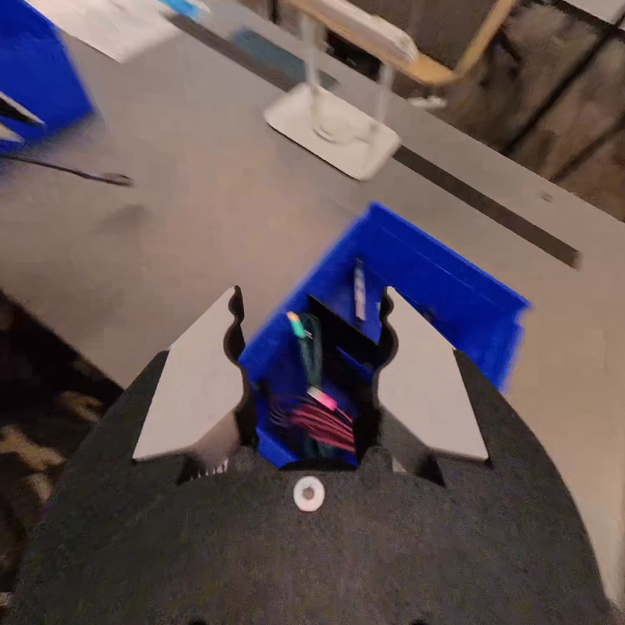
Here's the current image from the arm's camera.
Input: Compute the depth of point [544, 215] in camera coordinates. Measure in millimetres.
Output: 504
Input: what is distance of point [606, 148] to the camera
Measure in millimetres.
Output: 1910
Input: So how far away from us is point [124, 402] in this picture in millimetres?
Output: 71
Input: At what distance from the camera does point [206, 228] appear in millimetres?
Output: 390
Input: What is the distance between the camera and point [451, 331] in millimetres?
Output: 376
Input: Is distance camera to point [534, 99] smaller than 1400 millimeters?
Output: No
